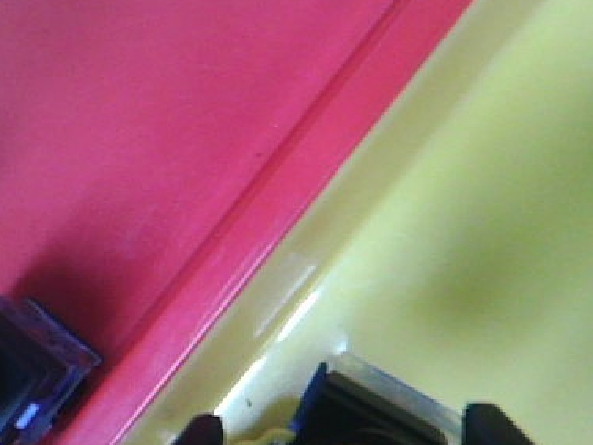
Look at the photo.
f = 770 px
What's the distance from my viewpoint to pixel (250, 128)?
24.9 cm

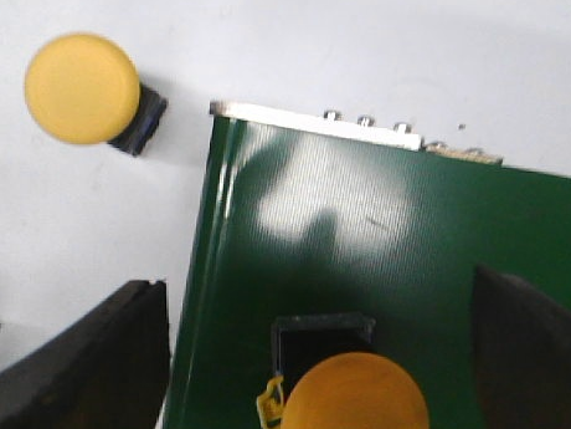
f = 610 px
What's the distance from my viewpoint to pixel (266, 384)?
23.0 cm

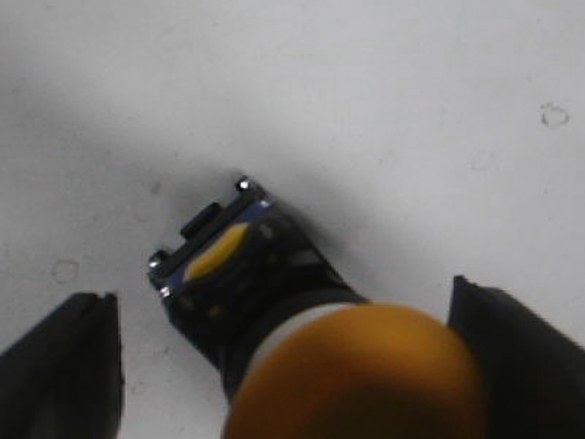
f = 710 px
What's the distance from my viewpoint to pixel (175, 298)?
13.5 cm

